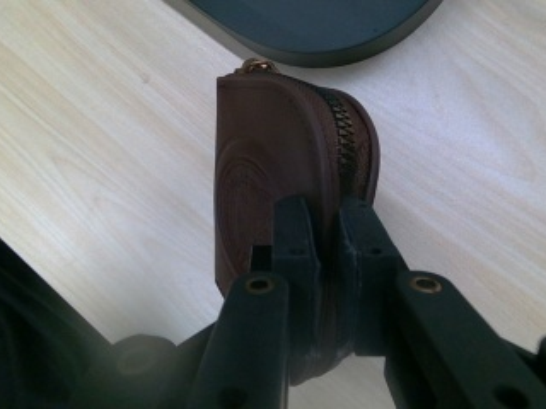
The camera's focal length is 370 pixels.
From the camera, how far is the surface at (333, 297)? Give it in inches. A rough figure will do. 4 inches
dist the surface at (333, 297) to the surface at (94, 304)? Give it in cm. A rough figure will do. 21 centimeters
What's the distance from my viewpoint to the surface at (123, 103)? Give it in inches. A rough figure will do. 9 inches
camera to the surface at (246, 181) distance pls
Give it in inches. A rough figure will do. 5 inches
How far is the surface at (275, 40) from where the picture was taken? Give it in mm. 177 millimeters
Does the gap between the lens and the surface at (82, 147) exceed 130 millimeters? Yes
